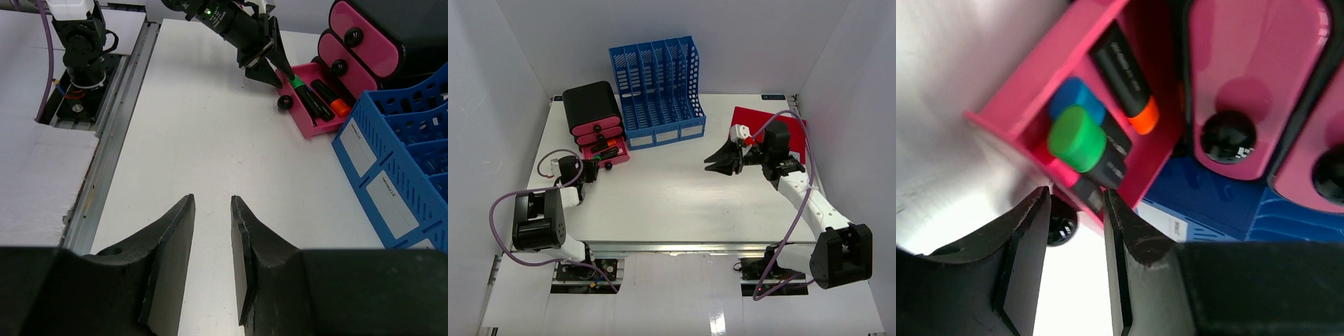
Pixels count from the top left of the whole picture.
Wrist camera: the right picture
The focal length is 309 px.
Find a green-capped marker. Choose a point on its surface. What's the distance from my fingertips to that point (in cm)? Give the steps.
Where the fingertips would meet: pixel (1075, 194), depth: about 14.9 cm
Green-capped marker: pixel (1077, 137), depth: about 14.3 cm
Ahead = object depth - fingertip depth = 14.3 - 14.9 = -0.6 cm
Right of the fingertips: about 0.1 cm
Down from the fingertips: about -2.7 cm
Straight-line distance = sqrt(ahead^2 + right^2 + down^2) = sqrt((-0.6)^2 + 0.1^2 + (-2.7)^2) = 2.8 cm
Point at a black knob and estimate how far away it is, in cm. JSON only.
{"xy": [1063, 226], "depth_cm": 18.0}
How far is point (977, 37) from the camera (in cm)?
12.9
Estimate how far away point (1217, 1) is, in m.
0.116
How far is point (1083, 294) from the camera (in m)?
0.355
